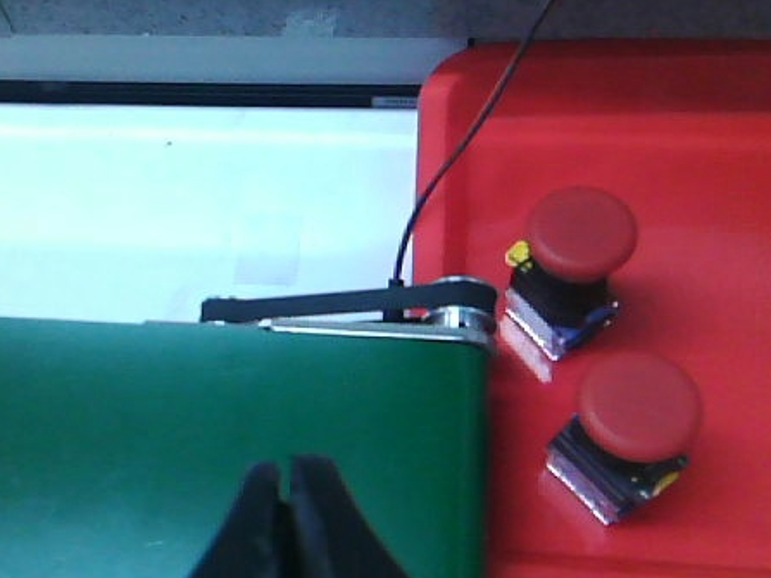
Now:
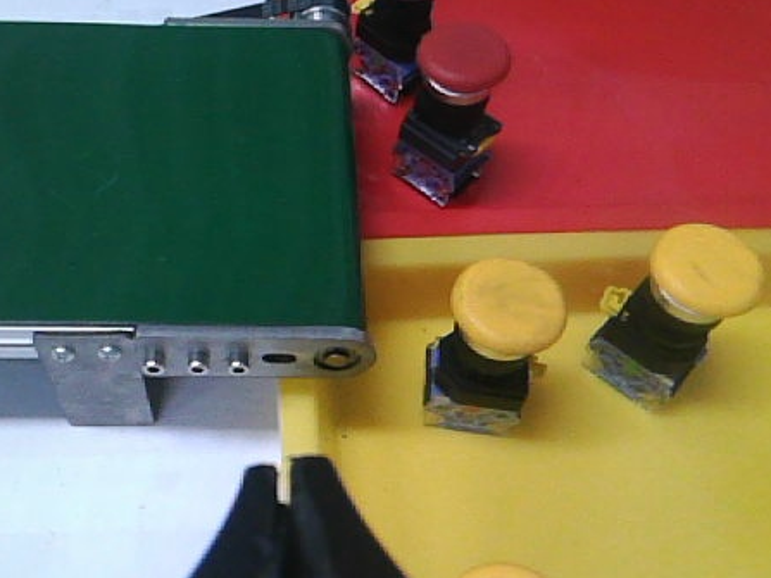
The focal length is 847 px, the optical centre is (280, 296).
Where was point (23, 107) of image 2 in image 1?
[110, 447]
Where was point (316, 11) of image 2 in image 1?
[453, 311]
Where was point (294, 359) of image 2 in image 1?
out of view
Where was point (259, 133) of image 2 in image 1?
[370, 503]
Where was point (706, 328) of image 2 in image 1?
out of view
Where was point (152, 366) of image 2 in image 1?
out of view
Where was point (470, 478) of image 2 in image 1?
out of view
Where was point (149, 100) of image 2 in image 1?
[247, 444]
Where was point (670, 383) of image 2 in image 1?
out of view
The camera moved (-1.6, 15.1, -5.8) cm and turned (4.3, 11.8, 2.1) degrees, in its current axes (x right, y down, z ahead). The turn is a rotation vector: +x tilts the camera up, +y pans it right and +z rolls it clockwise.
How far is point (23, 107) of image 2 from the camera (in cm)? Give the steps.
Same point in image 1: (110, 447)
Lens distortion: small
With the camera's turn undone = (110, 447) rotated by (-4.3, -11.8, -2.1) degrees = (-79, 536)
Disparity in y = 536 - 107 = 429 px
Pixels from centre = 536 - 296 = 240 px
Depth = (focal length * move down - pixels from centre * move ahead) / disparity = (847 * 15.1 - 240 * (-5.8)) / 429 = (12789.7 - (-1392)) / 429 = 14181.7 / 429 = 33.1 cm
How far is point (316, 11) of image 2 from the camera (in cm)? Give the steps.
Same point in image 1: (453, 311)
Lens distortion: small
With the camera's turn undone = (453, 311) rotated by (-4.3, -11.8, -2.1) degrees = (278, 371)
Disparity in y = 371 - 11 = 360 px
Pixels from centre = 371 - 296 = 75 px
Depth = (focal length * move down - pixels from centre * move ahead) / disparity = (847 * 15.1 - 75 * (-5.8)) / 360 = (12789.7 - (-435)) / 360 = 13224.7 / 360 = 36.7 cm
